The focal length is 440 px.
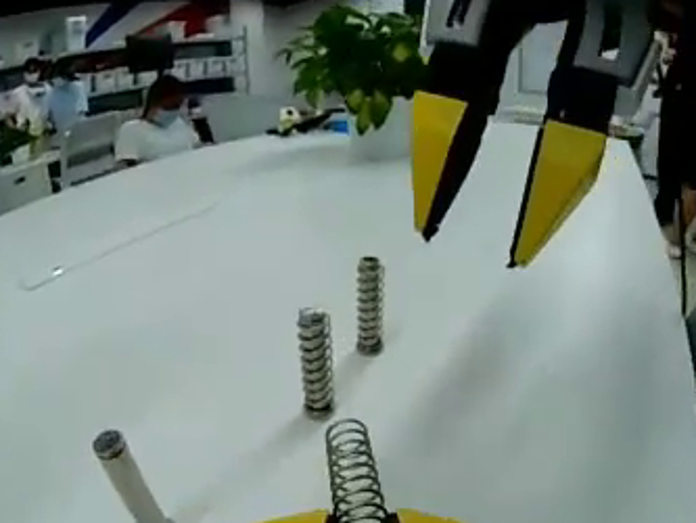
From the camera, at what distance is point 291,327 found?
0.969 ft

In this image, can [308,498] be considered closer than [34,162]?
Yes

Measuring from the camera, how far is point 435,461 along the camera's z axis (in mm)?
182

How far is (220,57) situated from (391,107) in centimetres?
595.4

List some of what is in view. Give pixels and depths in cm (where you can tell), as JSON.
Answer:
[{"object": "bare pin", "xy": [134, 490], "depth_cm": 12.7}, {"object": "held spring", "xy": [354, 482]}]

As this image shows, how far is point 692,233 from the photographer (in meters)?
2.526

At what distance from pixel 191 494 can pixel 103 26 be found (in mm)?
6187

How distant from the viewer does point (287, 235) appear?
0.472 meters

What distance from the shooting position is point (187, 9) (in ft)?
17.291

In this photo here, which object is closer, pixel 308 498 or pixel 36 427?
pixel 308 498

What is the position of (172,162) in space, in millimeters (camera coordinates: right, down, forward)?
(-460, -268, 1084)

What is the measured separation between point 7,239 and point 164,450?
0.648 metres

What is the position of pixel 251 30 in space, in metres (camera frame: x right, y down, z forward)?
(-1.484, -3.539, 6.000)

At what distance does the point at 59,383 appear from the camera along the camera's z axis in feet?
0.789

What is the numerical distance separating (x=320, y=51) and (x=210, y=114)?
0.771m

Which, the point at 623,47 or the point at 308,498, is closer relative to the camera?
the point at 623,47

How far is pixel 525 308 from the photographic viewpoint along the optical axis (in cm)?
30.6

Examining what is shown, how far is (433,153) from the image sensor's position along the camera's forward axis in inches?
5.61
